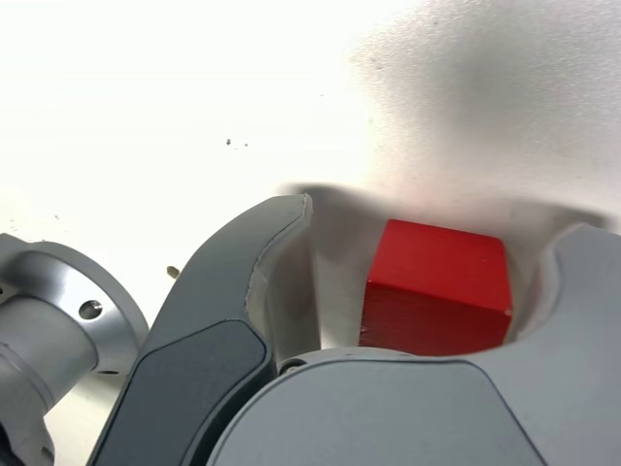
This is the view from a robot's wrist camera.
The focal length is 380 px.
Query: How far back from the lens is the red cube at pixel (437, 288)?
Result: About 11.0 cm from the camera.
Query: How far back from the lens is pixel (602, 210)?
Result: About 11.5 cm from the camera.
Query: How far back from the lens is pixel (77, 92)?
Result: About 16.3 cm from the camera.
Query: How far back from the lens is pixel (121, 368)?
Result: About 24.9 cm from the camera.
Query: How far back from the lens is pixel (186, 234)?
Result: About 18.4 cm from the camera.
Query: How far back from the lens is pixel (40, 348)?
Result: About 20.2 cm from the camera.
